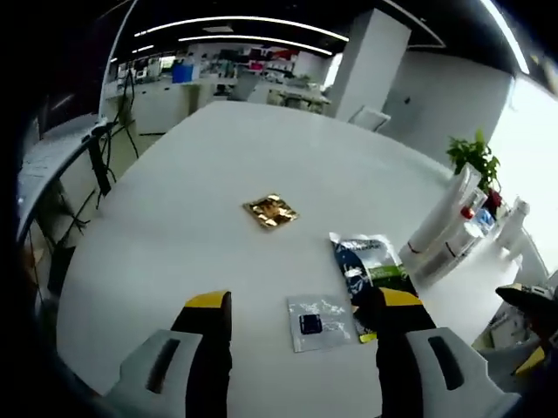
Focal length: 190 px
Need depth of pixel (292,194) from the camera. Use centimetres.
32
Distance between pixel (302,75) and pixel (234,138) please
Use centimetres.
484
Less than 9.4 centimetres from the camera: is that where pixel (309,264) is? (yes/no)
No.
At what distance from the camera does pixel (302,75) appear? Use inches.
151
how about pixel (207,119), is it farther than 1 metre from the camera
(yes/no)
No.
